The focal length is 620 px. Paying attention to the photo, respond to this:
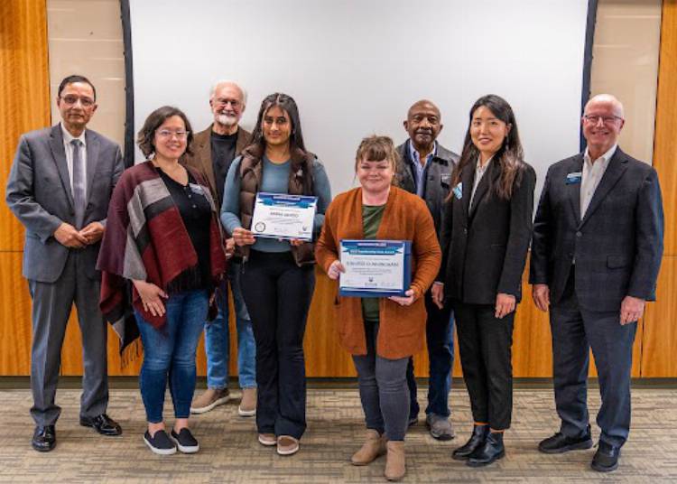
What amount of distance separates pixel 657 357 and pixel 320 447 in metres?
2.30

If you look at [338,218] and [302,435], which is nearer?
[338,218]

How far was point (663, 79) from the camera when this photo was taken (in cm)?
378

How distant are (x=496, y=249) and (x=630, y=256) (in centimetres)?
60

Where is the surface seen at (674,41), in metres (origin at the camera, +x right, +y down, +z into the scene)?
(2.04, -1.21, 3.77)

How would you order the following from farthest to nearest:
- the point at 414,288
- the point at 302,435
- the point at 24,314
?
the point at 24,314 > the point at 302,435 > the point at 414,288

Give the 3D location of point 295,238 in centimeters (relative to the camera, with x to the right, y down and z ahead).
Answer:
(-19, -1, 275)

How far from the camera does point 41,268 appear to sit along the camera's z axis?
2.99m

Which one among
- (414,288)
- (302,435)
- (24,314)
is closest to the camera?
(414,288)

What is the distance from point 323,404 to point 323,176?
1.49m

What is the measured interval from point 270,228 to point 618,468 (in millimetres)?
1916

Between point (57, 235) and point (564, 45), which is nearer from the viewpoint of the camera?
point (57, 235)

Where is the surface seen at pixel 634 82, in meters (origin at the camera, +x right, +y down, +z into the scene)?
(1.81, -0.97, 3.81)

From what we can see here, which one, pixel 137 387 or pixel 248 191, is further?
pixel 137 387

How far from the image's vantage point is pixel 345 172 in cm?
384

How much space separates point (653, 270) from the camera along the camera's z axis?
8.63 feet

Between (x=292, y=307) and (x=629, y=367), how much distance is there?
1.53m

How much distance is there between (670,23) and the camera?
148 inches

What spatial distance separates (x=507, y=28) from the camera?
3.71m

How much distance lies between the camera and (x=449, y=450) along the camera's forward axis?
3.02 metres

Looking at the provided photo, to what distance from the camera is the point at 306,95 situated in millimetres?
3756

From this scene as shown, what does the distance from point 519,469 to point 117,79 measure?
121 inches

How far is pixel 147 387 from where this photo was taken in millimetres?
2844
